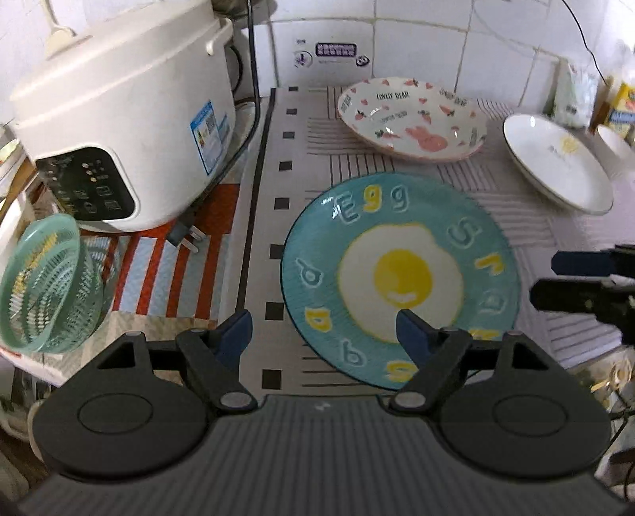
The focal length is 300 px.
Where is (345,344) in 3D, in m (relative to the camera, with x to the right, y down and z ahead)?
(0.019, 0.072, 0.209)

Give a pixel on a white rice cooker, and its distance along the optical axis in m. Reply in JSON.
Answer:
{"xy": [118, 115], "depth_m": 0.168}

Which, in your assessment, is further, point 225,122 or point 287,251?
point 225,122

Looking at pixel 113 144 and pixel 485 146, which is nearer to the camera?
pixel 113 144

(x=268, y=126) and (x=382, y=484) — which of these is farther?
(x=268, y=126)

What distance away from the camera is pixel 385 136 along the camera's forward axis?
13.76 inches

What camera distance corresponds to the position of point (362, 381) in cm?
18.0

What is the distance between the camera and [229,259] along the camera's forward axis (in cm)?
27.0

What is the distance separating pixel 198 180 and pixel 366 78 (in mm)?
321

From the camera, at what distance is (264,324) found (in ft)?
0.773

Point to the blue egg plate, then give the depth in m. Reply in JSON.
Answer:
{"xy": [401, 278], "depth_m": 0.248}

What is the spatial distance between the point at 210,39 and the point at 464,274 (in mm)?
327

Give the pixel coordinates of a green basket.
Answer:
(47, 286)

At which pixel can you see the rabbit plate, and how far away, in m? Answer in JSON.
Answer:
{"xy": [412, 118], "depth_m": 0.373}

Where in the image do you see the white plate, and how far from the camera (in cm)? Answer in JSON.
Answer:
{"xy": [556, 162], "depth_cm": 32.0}

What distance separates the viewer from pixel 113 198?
220 millimetres

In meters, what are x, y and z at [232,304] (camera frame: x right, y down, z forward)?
(-0.076, 0.050, 0.246)

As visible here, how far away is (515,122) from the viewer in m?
0.333

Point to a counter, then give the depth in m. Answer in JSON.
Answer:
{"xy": [324, 144], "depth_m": 0.352}

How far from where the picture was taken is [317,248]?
0.833ft

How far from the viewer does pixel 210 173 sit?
0.936 ft

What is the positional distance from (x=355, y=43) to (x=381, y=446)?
1.562ft

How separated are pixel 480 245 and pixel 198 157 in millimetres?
277
